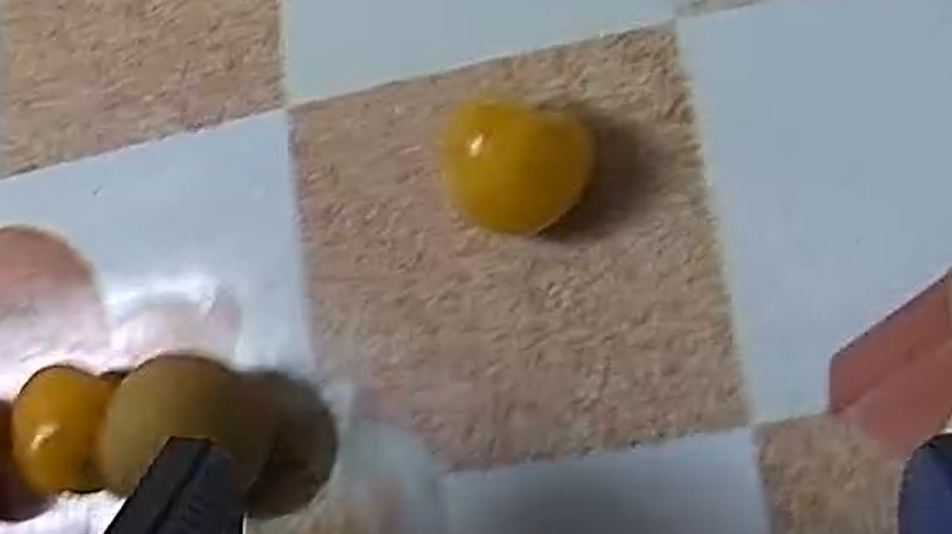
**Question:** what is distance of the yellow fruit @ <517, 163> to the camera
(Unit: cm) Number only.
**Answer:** 14.9

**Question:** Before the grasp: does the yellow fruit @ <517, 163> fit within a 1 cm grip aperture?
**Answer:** No

